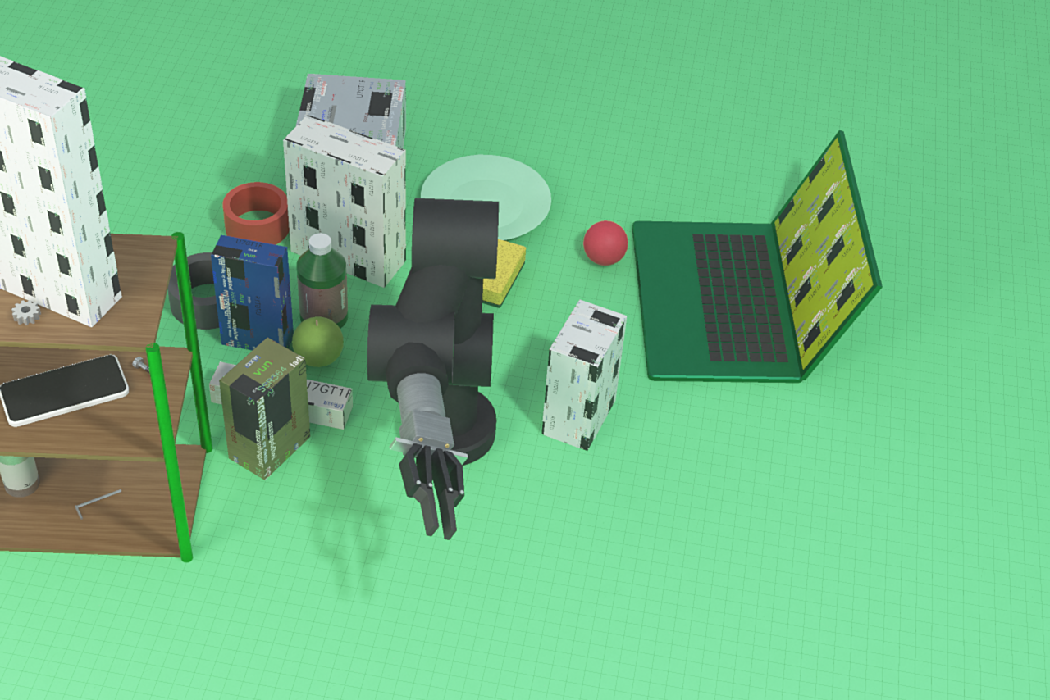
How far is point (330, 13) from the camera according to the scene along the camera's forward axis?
2870mm

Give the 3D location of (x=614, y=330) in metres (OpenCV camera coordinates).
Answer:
(0.115, -0.025, 2.139)

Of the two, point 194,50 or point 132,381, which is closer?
point 132,381

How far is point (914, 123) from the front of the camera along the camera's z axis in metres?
2.742

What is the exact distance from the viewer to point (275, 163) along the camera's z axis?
259.0cm

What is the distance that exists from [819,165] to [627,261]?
31.5 centimetres

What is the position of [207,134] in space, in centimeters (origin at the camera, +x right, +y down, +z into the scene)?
(-50.6, -34.4, 263.0)

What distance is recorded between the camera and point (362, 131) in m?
2.499

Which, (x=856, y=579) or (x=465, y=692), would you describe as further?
(x=856, y=579)

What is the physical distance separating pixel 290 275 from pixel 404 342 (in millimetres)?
495

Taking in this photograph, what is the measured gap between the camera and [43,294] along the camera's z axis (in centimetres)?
180.4

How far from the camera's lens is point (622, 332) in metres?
2.166

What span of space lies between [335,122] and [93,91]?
45.8 cm

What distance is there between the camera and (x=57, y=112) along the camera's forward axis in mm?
1600

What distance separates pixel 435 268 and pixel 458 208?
0.077m

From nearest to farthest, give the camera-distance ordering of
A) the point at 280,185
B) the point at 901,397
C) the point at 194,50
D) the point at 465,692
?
the point at 465,692, the point at 901,397, the point at 280,185, the point at 194,50

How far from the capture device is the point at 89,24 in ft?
9.232
